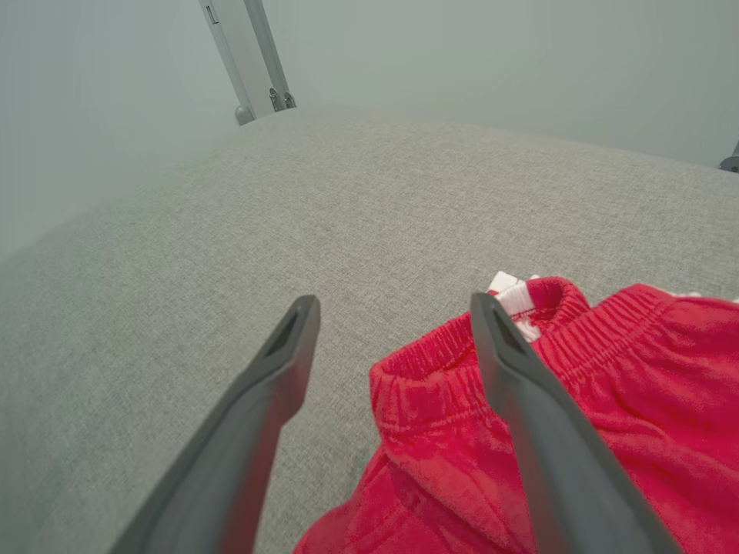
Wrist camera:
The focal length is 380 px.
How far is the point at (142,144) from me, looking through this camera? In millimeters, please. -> roughly 697 millimeters
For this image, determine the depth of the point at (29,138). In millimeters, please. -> roughly 562 millimeters
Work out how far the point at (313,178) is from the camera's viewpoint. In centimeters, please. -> roughly 36.5 centimeters
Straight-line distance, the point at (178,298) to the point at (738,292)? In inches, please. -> roughly 13.5 inches
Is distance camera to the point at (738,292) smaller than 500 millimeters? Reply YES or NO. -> YES
